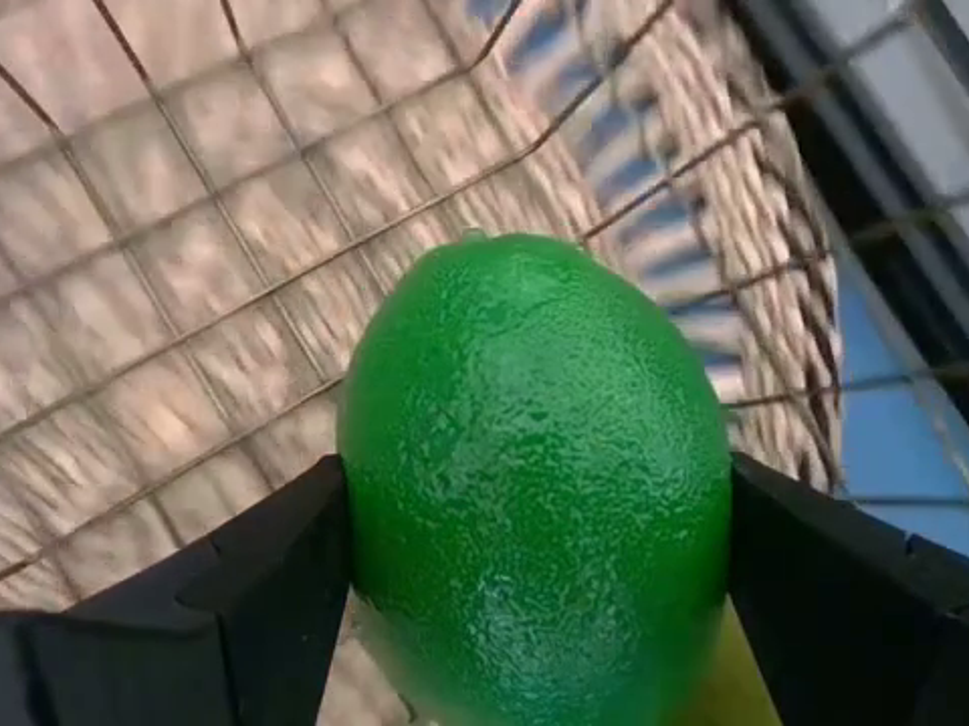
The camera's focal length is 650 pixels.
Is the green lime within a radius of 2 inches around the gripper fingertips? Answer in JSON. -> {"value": true}
